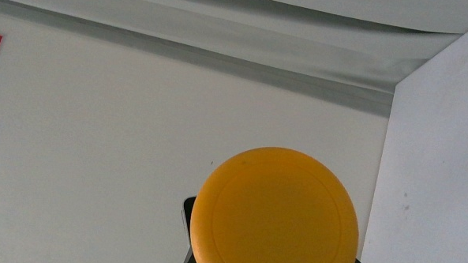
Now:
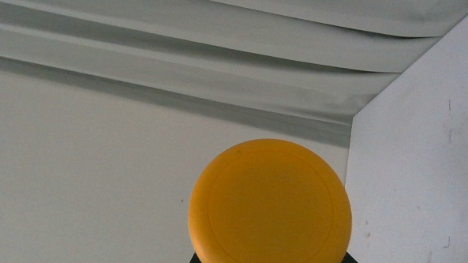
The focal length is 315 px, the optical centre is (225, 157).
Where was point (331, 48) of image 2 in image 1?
[389, 2]
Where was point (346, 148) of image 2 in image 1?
[386, 117]
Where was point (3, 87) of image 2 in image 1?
[34, 40]
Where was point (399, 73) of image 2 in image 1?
[460, 35]
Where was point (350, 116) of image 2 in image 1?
[393, 83]
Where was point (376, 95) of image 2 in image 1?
[427, 59]
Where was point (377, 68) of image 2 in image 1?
[436, 27]
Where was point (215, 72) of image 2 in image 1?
[254, 28]
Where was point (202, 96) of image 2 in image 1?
[236, 56]
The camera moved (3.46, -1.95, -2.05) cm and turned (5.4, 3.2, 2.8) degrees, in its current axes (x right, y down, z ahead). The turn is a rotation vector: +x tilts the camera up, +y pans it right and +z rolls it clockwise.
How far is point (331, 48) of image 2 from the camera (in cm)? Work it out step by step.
In image 1: (389, 2)
Lens distortion: small
With the camera's turn undone = (389, 2) rotated by (-5.4, -3.2, -2.8) degrees = (355, 34)
Disparity in x = 355 - 331 = 24 px
Pixels from centre = 355 - 225 = 130 px
Depth = (focal length * move right - pixels from centre * move ahead) / disparity = (315 * 3.46 - 130 * (-2.05)) / 24 = (1089.9 - (-266.5)) / 24 = 1356.4 / 24 = 56.5 cm
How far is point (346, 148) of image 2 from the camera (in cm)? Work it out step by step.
In image 1: (386, 117)
Lens distortion: small
With the camera's turn undone = (386, 117) rotated by (-5.4, -3.2, -2.8) degrees = (362, 140)
Disparity in x = 362 - 346 = 16 px
Pixels from centre = 362 - 225 = 137 px
Depth = (focal length * move right - pixels from centre * move ahead) / disparity = (315 * 3.46 - 137 * (-2.05)) / 16 = (1089.9 - (-280.85)) / 16 = 1370.75 / 16 = 85.7 cm
